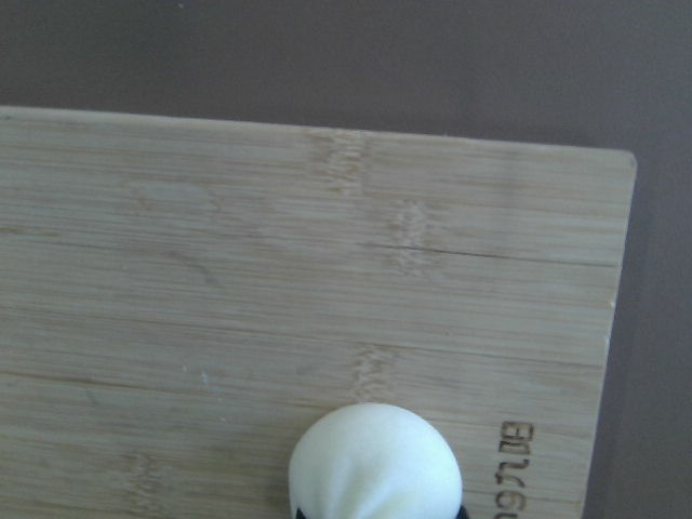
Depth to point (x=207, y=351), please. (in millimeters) roughly 160 mm
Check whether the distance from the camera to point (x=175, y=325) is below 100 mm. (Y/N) N
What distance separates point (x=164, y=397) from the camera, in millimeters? roughly 162 mm
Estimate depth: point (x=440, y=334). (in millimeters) roughly 154 mm
